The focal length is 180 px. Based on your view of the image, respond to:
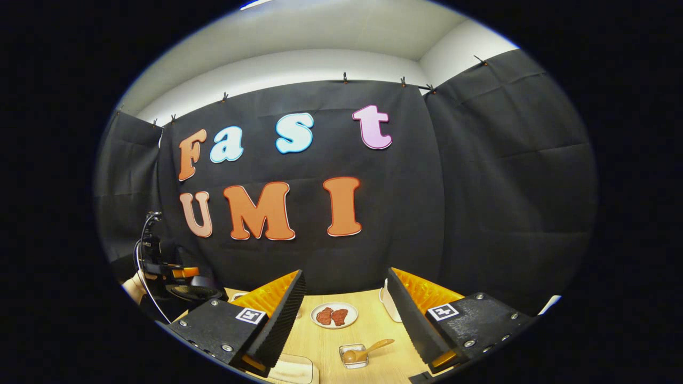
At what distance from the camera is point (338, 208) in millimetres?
796

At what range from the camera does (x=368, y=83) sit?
32.00 inches

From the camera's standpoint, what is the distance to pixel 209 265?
2.493 feet

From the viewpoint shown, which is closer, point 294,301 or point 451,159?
point 294,301

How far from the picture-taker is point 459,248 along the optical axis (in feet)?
2.289

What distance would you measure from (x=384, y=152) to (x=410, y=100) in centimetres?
46.3

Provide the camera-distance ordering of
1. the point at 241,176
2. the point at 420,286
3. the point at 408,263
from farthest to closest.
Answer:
the point at 408,263, the point at 241,176, the point at 420,286

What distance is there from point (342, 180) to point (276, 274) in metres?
0.663

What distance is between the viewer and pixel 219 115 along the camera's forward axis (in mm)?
715

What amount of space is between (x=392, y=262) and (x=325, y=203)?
0.506 metres

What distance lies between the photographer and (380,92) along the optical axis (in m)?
0.824

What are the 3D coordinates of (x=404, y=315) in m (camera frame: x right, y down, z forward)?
(0.041, 0.092, 0.083)

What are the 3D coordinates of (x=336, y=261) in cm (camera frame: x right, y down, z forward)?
(-3.1, 37.5, 79.9)

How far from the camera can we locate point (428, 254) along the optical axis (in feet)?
2.716

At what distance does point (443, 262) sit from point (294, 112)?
4.039 feet

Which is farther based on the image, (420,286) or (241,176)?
(241,176)

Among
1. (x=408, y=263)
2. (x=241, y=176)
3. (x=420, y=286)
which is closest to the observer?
(x=420, y=286)

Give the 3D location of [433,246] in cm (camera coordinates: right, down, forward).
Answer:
(50.8, 32.3, 82.9)

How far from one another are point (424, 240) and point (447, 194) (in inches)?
12.24

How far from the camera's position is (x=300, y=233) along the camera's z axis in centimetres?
78.1

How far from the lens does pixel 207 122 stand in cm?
70.6

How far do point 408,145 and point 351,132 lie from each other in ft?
1.039

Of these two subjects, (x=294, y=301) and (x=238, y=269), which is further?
(x=238, y=269)
